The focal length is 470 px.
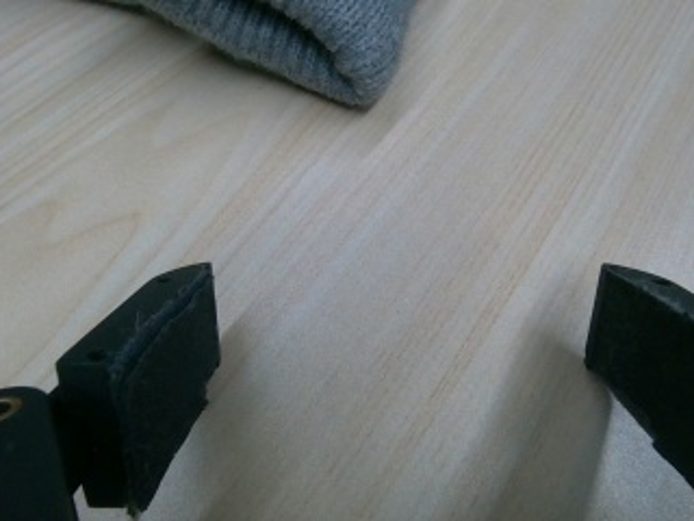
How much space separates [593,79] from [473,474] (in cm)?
12.1

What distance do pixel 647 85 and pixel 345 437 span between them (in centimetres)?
13.6

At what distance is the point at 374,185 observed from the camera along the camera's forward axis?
0.125 m

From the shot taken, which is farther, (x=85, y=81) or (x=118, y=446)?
(x=85, y=81)

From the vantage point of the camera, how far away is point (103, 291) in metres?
0.112

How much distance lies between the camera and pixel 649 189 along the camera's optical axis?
123mm

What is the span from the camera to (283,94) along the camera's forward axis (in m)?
0.142

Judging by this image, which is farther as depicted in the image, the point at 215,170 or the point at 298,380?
the point at 215,170

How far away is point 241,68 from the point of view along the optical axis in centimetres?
14.7

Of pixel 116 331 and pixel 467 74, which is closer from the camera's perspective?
pixel 116 331

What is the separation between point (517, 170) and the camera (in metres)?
0.127

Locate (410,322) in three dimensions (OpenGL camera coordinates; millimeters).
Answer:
(15, -14, -107)

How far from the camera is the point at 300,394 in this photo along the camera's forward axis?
10.0cm

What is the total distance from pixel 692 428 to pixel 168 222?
116 millimetres

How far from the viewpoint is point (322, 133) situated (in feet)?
0.440

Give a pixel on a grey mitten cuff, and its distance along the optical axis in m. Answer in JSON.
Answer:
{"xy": [302, 44], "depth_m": 0.131}

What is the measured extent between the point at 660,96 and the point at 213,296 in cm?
14.1

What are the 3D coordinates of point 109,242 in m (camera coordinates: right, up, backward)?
(-0.059, 0.005, -0.119)
